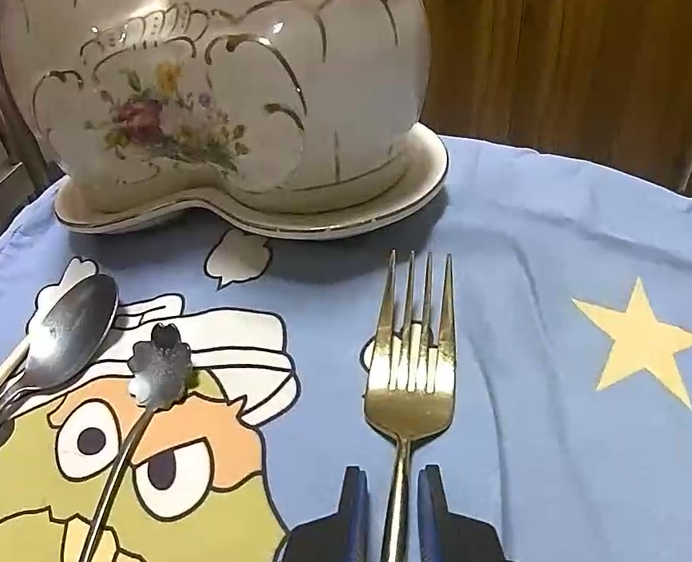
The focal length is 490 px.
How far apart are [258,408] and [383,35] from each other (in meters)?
0.120

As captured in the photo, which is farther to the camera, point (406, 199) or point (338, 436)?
point (406, 199)

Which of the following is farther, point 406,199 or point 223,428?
point 406,199

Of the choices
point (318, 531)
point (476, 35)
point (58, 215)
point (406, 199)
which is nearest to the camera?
point (318, 531)

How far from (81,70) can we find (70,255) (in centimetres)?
10.2

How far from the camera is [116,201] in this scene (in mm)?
194

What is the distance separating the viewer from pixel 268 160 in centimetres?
15.6

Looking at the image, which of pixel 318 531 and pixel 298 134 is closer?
pixel 318 531

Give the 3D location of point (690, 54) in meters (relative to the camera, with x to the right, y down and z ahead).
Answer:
(0.637, -0.475, 0.702)

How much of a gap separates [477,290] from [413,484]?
2.94 inches

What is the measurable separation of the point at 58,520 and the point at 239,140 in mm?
133

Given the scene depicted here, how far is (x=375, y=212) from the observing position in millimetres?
170

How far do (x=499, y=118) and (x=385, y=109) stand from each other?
94.5 centimetres

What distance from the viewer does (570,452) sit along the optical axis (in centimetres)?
12.2

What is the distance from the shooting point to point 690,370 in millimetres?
135

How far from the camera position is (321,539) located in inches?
3.40

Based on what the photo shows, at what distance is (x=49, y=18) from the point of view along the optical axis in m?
0.130

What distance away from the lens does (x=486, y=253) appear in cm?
17.9

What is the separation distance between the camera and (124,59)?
14.5cm

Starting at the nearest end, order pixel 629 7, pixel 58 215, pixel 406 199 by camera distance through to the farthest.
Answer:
pixel 406 199 → pixel 58 215 → pixel 629 7

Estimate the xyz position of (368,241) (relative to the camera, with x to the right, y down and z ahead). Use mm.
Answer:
(9, -15, 191)

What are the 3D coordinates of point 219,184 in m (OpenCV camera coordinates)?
(-0.048, -0.038, 0.183)

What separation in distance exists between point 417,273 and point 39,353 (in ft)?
0.487
